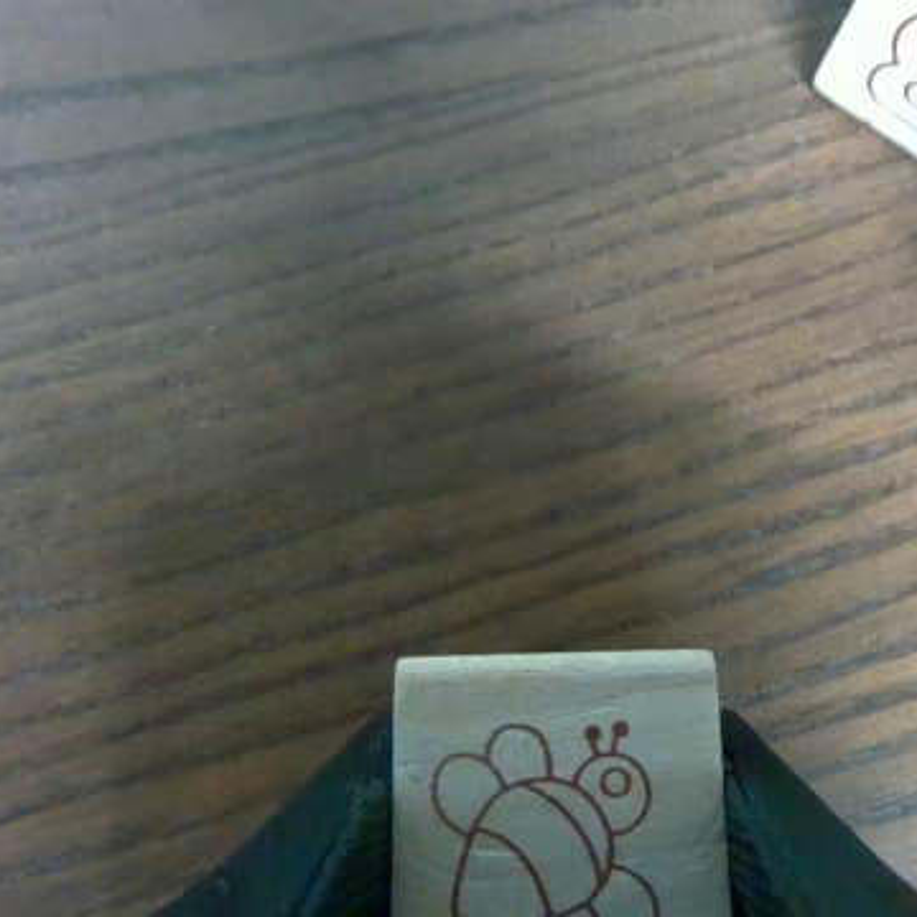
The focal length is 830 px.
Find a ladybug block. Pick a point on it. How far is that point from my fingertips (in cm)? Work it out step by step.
Where the fingertips would meet: pixel (547, 753), depth ≈ 9.5 cm
Ladybug block: pixel (541, 824), depth ≈ 7.5 cm
Forward = object depth - fingertip depth = 7.5 - 9.5 = -2.0 cm
Right of the fingertips ≈ 0.0 cm
Down from the fingertips ≈ -0.1 cm
Total distance = sqrt(forward^2 + right^2 + down^2) = sqrt((-2.0)^2 + 0.0^2 + (-0.1)^2) = 2.0 cm
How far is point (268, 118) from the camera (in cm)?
12.4
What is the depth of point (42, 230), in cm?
11.8
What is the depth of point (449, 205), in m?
0.123
